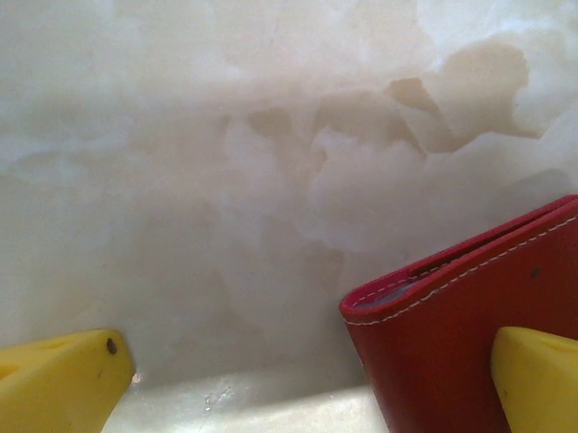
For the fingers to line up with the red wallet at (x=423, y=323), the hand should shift 0.027 m to the right.
